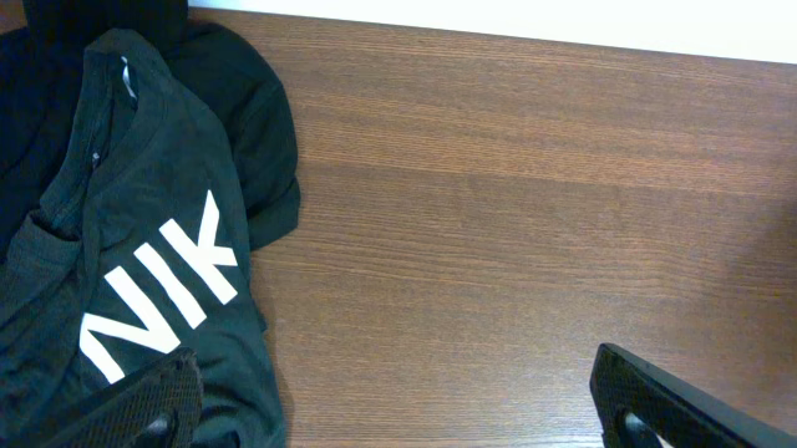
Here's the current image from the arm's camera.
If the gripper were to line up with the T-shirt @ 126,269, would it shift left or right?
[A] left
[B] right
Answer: [A]
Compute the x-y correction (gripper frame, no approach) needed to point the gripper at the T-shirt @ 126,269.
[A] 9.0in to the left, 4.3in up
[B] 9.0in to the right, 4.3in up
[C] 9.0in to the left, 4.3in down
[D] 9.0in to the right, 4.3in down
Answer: [C]
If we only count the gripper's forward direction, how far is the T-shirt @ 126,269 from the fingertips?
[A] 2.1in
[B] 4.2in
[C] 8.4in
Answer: [C]
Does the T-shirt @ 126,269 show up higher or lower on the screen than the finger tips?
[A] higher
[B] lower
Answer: [A]
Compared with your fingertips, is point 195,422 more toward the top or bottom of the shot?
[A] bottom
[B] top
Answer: [A]
